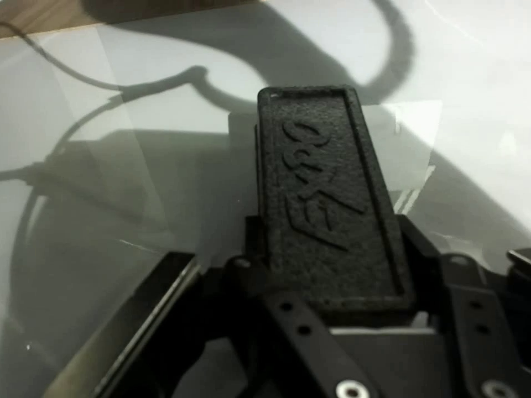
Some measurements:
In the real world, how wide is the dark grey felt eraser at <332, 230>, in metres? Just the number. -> 0.049
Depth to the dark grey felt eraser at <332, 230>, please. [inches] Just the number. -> 5.7
